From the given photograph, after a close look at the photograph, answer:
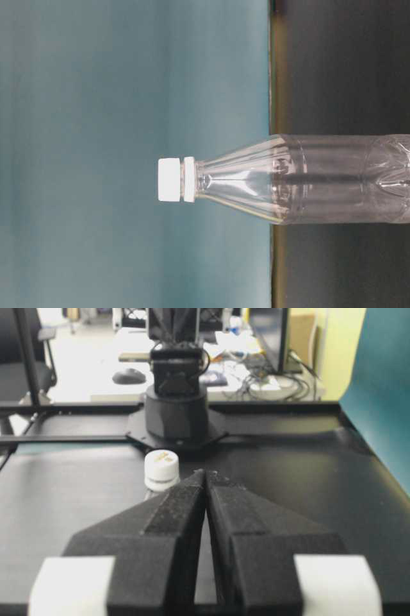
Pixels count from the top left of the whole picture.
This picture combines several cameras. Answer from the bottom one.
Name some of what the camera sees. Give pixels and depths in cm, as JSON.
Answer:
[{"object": "cap", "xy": [161, 469], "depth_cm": 37.7}]

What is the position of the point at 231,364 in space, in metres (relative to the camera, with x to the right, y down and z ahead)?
(0.097, -0.350, 1.399)

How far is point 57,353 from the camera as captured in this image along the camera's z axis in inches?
165.61

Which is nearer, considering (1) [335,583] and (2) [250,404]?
(1) [335,583]

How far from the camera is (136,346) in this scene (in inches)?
62.83

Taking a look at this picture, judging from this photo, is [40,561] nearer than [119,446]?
Yes

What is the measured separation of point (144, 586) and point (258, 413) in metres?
0.96

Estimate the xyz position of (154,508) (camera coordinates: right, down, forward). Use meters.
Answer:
(-0.012, 0.010, 0.107)

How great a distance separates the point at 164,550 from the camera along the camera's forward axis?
0.271ft

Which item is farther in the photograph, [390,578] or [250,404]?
[250,404]

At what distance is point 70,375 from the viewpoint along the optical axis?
11.808 feet

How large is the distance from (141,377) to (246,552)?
47.53 inches

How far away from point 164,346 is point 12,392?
1514mm

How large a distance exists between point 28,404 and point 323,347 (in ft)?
5.64

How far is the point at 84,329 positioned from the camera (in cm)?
514.0

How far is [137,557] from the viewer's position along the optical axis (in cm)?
8.0

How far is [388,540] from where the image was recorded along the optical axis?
601 millimetres

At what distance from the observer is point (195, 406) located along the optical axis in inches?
32.01
